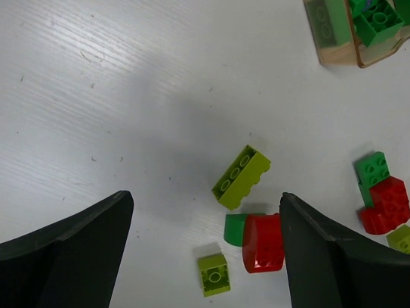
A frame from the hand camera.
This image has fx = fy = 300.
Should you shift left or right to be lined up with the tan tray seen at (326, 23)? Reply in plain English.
Relative to the gripper, the tan tray seen at (326, 23) is on the right.
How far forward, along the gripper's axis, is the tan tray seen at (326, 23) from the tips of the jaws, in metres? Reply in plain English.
To be level with the tan tray seen at (326, 23), the gripper must still advance 0.189 metres.
